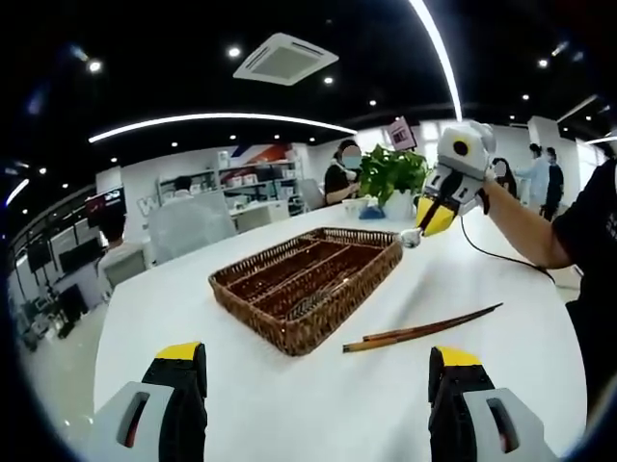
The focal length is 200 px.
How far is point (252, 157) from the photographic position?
15.448ft

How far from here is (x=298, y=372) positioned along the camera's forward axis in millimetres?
182

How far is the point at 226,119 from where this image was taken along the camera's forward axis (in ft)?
10.91

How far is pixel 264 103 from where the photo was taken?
9.568 ft

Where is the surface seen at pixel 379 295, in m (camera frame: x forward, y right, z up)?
(0.302, 0.094, -0.076)

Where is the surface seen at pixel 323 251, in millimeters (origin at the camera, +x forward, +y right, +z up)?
(450, 9, -10)

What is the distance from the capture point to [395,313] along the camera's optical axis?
0.834 feet

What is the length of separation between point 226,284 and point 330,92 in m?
3.88

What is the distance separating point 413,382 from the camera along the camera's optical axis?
14.0cm

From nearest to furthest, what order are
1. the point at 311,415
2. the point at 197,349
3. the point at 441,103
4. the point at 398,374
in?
1. the point at 197,349
2. the point at 311,415
3. the point at 398,374
4. the point at 441,103

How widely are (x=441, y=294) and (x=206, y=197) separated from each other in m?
1.07

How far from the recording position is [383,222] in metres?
0.78

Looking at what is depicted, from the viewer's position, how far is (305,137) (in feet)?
16.89

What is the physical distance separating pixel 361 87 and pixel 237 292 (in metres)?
3.92

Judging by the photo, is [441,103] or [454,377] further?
[441,103]

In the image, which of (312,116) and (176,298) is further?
(312,116)

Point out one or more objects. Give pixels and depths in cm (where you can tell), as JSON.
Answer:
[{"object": "potted plant", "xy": [393, 181], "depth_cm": 71.6}, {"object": "silver fork", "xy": [410, 238], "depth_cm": 20.8}, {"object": "white table", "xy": [289, 404], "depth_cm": 14.1}, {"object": "brown wicker tray", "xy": [258, 310]}]

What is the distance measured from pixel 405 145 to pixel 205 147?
14.009 feet
